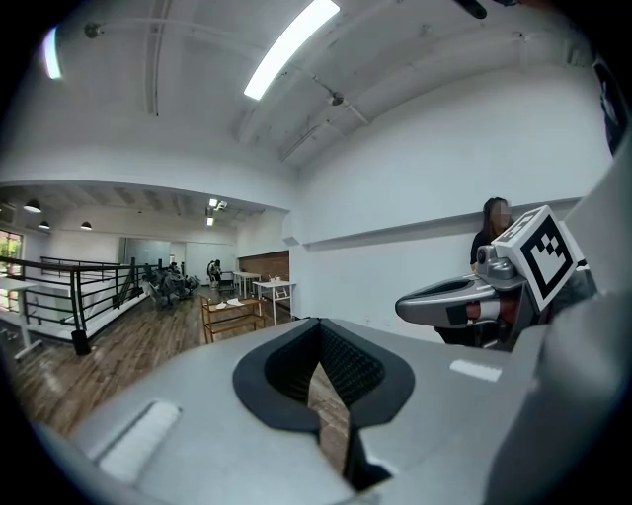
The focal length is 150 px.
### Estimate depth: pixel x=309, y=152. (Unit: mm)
~2480 millimetres

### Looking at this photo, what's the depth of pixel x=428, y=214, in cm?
~125.2 centimetres

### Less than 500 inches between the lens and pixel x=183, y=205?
Yes

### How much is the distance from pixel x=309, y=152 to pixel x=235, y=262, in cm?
~555.8 centimetres

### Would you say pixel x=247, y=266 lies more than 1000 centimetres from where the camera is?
No

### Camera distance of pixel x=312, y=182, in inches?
~101.7 inches

